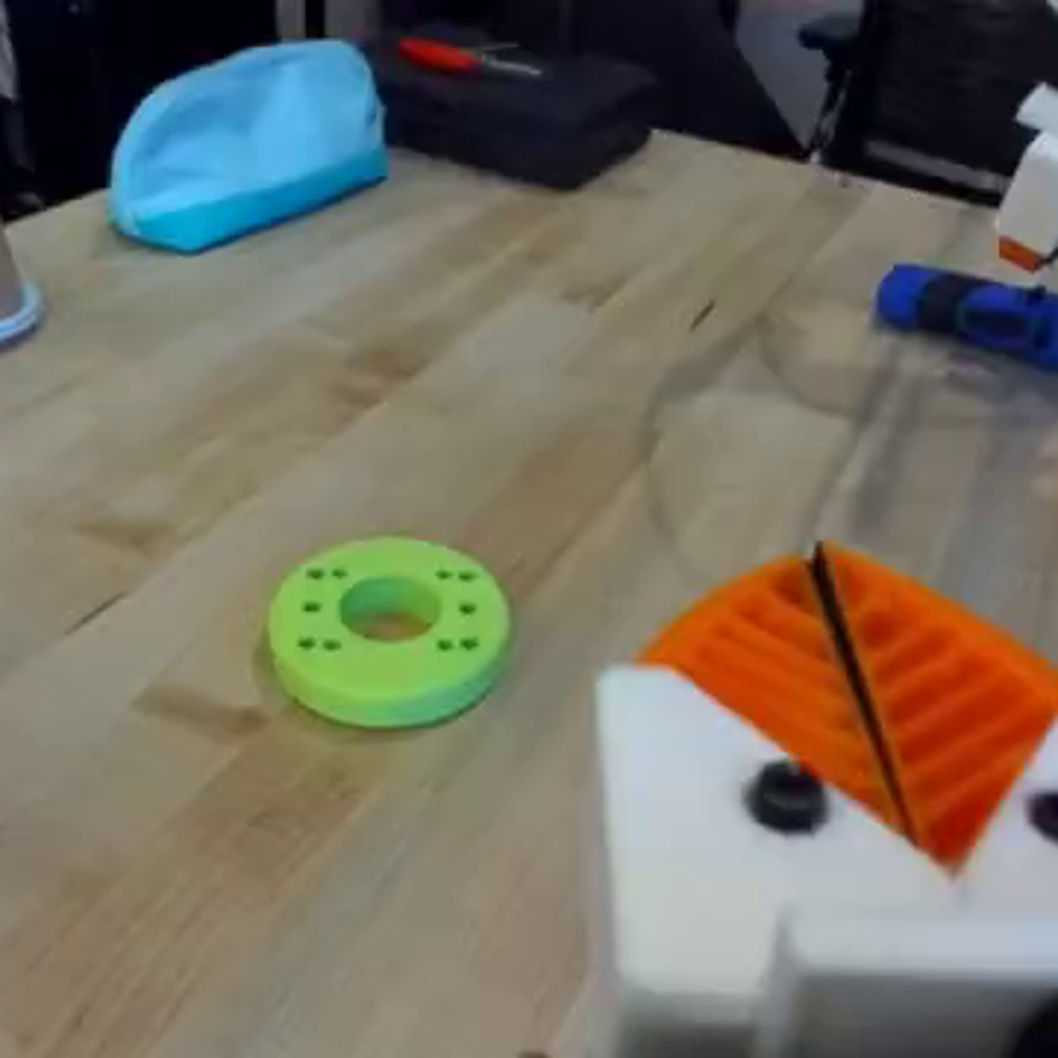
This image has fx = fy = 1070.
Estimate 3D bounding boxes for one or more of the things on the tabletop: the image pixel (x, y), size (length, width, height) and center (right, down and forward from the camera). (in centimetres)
green plastic ring: [371, 633]; [8.4, 8.2, 2.0]; [-5.1, 4.0, 39.7] cm

